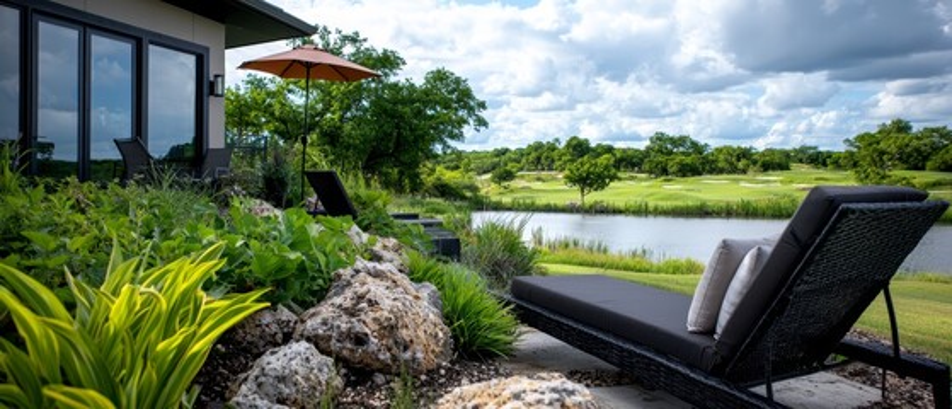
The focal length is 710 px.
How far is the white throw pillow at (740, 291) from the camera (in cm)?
289.8
